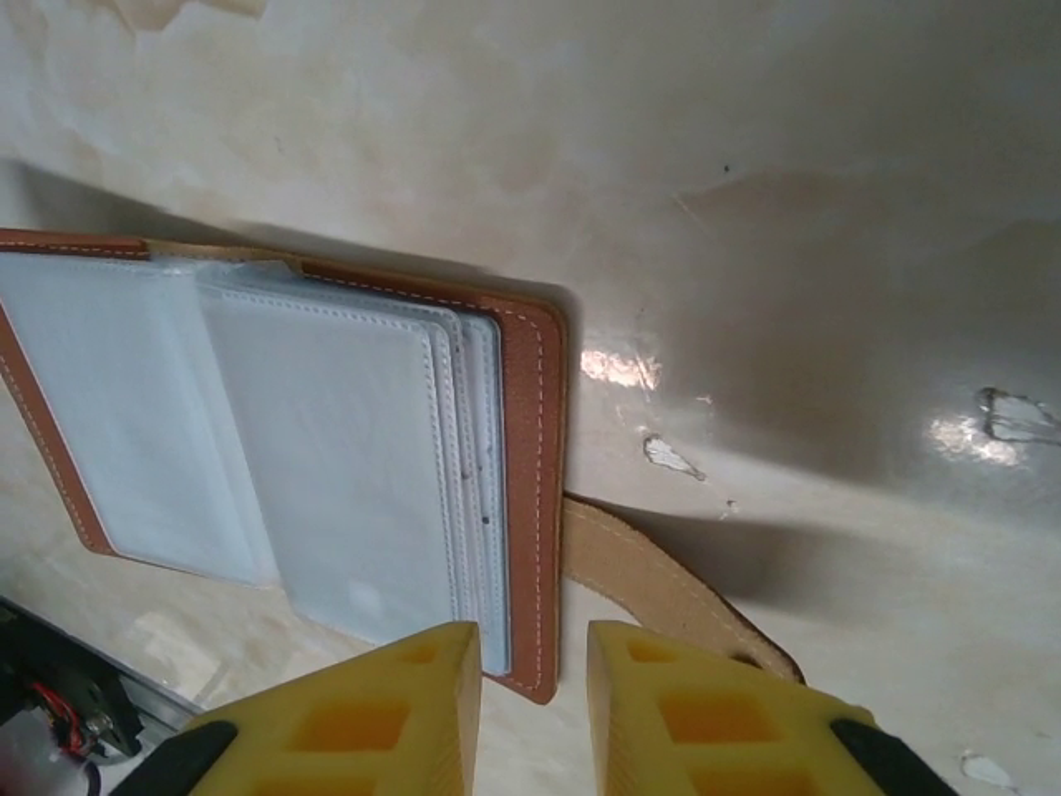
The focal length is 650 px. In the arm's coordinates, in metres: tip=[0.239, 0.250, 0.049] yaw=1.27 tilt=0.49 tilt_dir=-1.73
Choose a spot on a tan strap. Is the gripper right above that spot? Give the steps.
Tan strap: at (663, 581)
Going straight down, the gripper lands at: (633, 497)
Error right in the image: about 0.009 m
Error up in the image: about -0.014 m
Image right, in the arm's axes = (cos(yaw), sin(yaw)) = (cos(1.27), sin(1.27)) = (0.296, 0.955)
Image up, in the arm's axes = (-sin(yaw), cos(yaw)) = (-0.955, 0.296)
Move = error right * image right + error up * image up = 0.009 * (0.296, 0.955) + (-0.014) * (-0.955, 0.296) = (0.016, 0.004) m
Target = tip + move = (0.239, 0.250) + (0.016, 0.004) = (0.255, 0.254) m
Length of the move = sqrt(0.016^2 + 0.004^2) = 0.016 m
Lined up (within 0.02 m)? 0.016 < 0.02, so yes
